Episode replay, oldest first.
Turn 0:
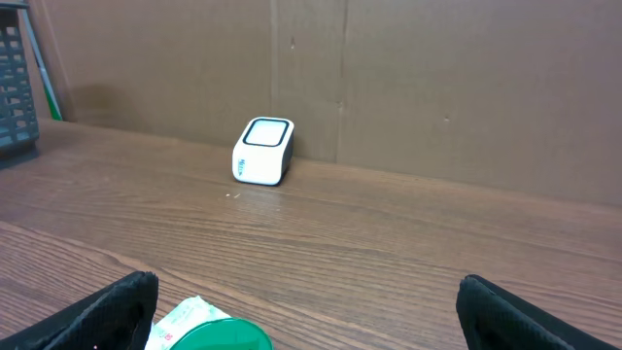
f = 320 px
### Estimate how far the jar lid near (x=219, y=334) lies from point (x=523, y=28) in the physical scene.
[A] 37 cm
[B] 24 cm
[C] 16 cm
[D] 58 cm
D

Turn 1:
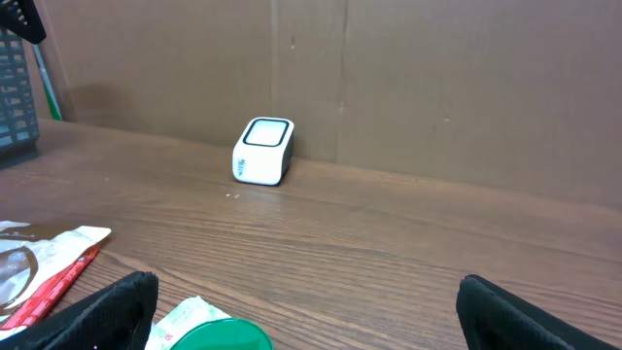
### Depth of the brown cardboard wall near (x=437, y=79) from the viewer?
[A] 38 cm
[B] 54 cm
B

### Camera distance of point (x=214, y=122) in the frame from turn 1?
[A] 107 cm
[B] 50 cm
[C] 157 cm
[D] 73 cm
D

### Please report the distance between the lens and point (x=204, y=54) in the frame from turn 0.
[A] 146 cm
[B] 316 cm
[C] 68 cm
C

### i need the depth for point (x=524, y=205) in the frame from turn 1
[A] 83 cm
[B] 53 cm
B

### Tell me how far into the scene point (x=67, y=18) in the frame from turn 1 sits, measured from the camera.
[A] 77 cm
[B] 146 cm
A

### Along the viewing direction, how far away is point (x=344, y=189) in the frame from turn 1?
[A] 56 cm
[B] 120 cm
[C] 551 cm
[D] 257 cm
A

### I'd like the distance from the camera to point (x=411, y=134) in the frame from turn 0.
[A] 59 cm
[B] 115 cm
A

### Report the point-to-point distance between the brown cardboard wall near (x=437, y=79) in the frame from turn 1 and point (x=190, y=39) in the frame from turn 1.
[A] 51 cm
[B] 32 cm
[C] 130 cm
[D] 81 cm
A

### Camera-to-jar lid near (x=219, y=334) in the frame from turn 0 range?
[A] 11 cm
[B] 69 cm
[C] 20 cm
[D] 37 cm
C

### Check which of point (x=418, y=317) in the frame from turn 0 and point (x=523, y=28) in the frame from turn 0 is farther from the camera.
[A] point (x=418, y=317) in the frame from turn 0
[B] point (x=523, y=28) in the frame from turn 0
B

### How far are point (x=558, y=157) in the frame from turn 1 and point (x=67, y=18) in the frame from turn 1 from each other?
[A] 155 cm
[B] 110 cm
B

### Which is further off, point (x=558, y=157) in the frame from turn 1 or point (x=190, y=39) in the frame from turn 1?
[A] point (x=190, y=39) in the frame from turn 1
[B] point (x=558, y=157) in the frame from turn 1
A

